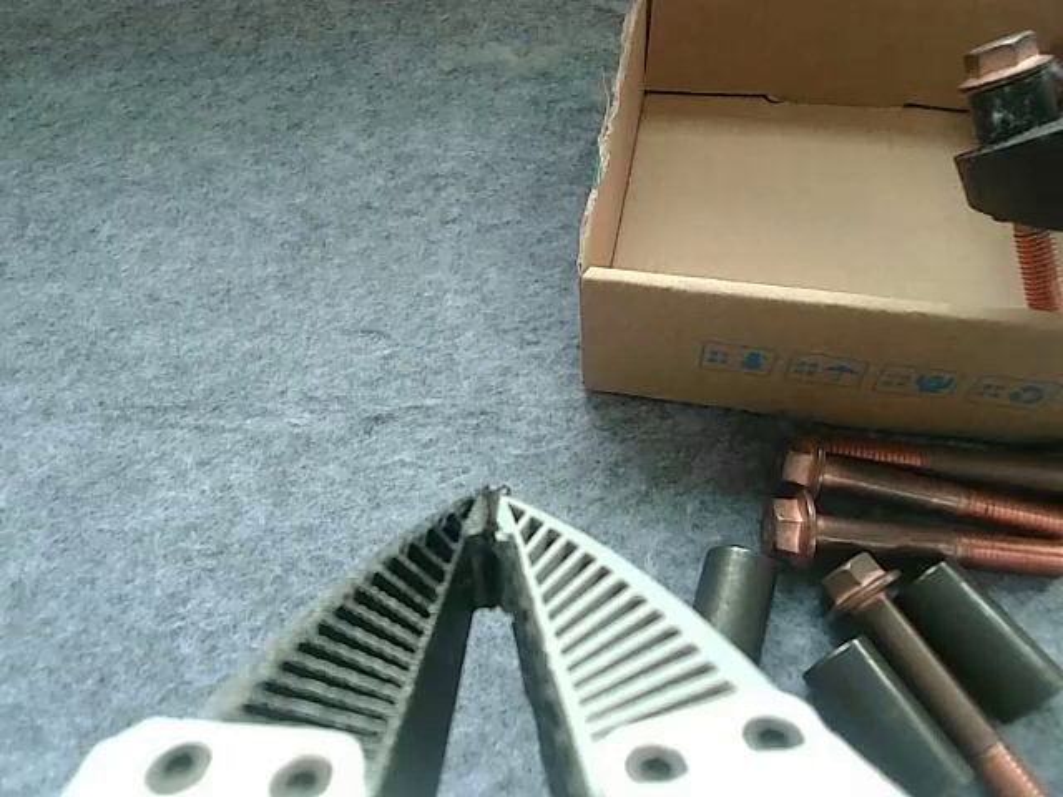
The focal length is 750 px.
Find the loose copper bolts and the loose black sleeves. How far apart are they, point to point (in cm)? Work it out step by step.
Loose copper bolts: pixel (930, 482), depth: about 19.7 cm
Loose black sleeves: pixel (738, 596), depth: about 17.6 cm
Difference in the image plane: about 6.1 cm
Depth difference = 19.7 - 17.6 = 2.1 cm
Total distance = sqrt(difference in the image plane^2 + depth difference^2) = sqrt(6.1^2 + 2.1^2) = 6.5 cm
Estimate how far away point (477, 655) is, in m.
0.188
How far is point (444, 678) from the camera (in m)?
0.102
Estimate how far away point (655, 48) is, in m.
0.293
